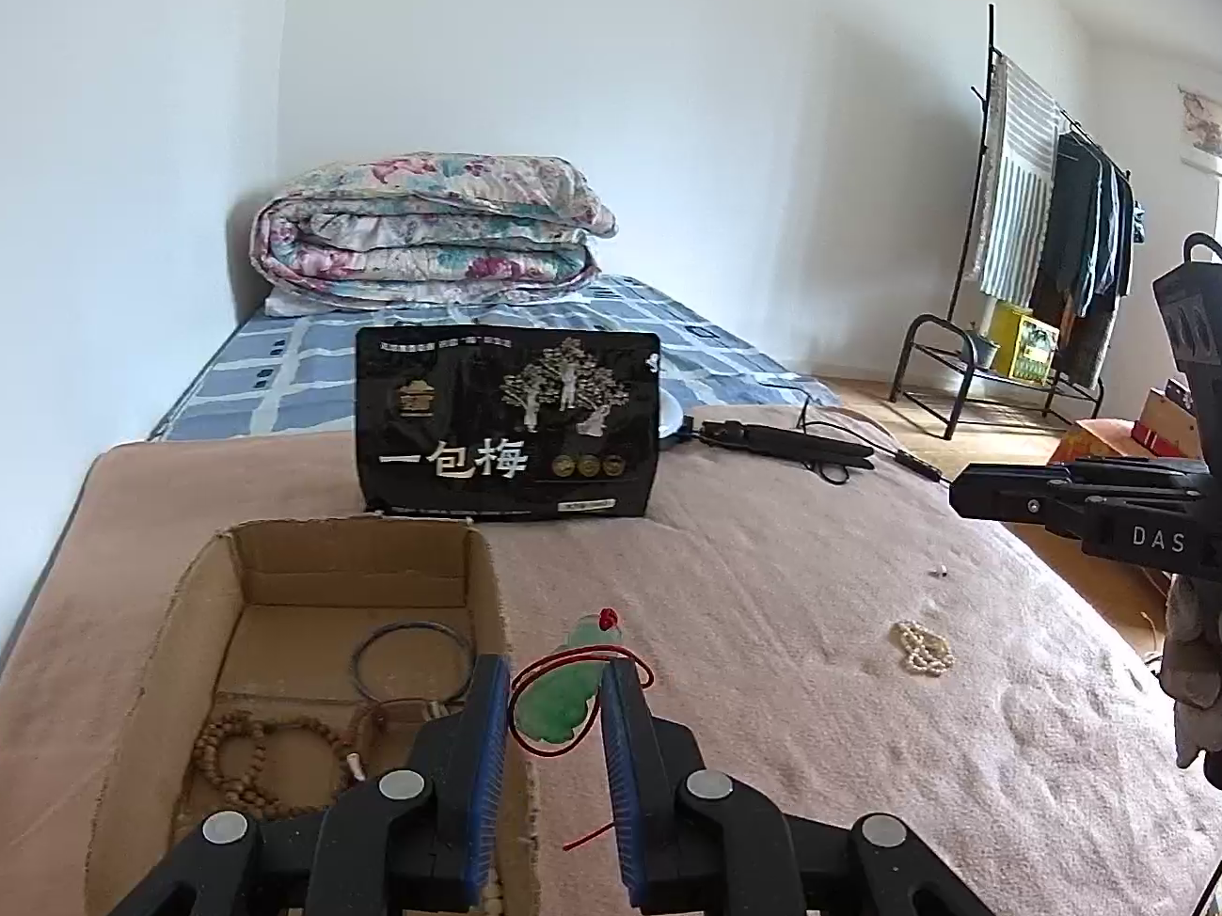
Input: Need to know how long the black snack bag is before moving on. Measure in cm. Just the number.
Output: 22.9
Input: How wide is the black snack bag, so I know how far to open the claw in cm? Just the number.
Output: 14.4
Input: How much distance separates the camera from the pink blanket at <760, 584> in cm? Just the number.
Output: 41.3
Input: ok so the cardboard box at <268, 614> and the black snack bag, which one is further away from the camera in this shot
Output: black snack bag
